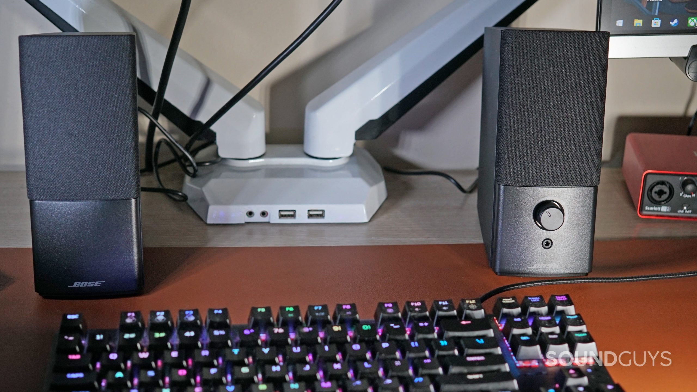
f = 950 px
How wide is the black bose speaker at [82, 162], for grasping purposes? 0.078 m
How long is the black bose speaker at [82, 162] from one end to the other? 0.188 m
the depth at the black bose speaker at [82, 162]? 0.678 m
